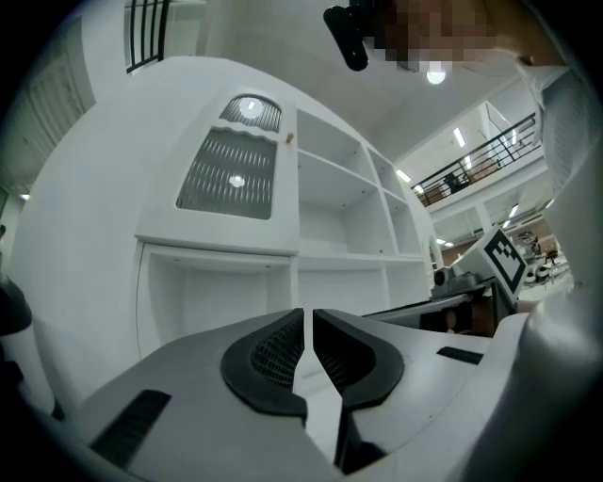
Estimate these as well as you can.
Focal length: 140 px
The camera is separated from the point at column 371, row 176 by twenty-three inches.
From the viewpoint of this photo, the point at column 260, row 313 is sixteen inches away.
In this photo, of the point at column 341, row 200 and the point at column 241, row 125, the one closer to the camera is the point at column 241, row 125.
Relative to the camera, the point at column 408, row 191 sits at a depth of fifty-seven inches.
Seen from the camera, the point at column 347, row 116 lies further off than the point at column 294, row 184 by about one hundred twenty inches.
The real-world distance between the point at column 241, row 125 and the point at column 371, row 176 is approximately twenty-one inches.
